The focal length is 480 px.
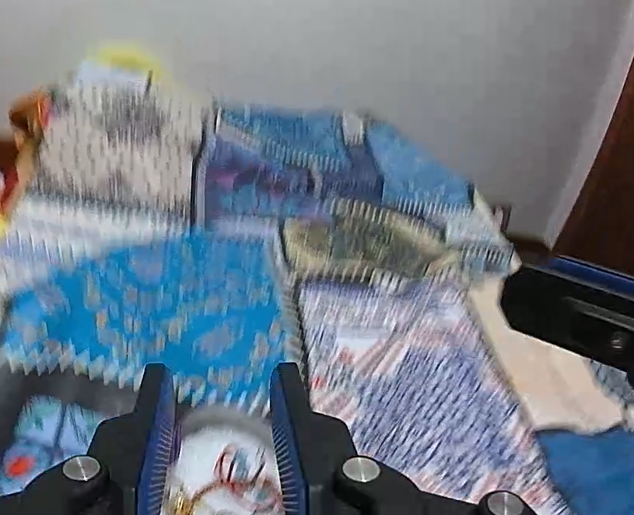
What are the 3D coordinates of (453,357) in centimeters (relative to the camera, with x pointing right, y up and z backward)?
(10.9, -7.7, -35.9)

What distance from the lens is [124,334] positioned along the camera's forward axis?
30.8 centimetres

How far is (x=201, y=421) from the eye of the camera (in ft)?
0.858

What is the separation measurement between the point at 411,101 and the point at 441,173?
90.3 centimetres

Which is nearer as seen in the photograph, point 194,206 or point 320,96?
point 194,206

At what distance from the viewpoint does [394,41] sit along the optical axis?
1.546 meters

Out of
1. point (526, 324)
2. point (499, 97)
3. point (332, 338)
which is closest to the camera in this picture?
point (526, 324)

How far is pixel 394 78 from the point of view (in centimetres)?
163.0

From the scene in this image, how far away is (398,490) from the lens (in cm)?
7.6

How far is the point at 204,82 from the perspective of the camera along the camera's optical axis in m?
1.445

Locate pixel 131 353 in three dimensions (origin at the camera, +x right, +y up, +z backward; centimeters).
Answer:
(-12.3, -6.5, -29.9)

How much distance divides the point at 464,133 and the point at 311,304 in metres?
1.664

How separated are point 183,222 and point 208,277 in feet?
0.636

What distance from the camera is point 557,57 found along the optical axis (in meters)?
1.768

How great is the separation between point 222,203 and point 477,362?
43.0cm

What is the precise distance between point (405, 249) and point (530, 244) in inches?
80.30

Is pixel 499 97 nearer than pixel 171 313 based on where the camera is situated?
No

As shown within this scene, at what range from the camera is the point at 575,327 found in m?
0.116

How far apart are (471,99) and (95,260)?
1745mm

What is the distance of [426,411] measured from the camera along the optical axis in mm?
309

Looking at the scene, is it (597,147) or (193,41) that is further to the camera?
(597,147)

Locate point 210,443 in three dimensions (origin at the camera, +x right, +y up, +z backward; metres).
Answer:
(-0.059, -0.109, -0.258)

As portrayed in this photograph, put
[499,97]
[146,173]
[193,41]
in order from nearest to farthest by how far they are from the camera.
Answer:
1. [146,173]
2. [193,41]
3. [499,97]
